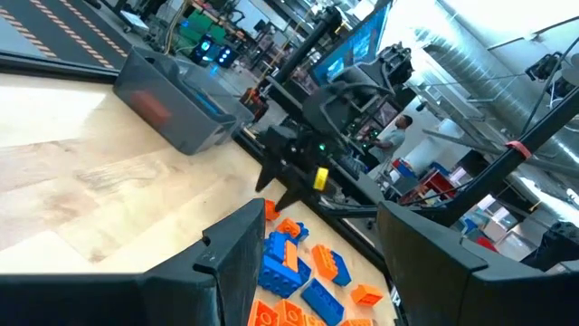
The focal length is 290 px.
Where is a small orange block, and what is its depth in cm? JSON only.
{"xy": [366, 294], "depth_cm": 53.6}
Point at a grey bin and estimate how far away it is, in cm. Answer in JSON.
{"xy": [167, 89], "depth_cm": 48.5}
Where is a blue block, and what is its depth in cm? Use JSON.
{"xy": [317, 295], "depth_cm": 42.4}
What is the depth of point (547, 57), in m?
3.576
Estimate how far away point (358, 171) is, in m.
1.480
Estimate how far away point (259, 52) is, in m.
4.585
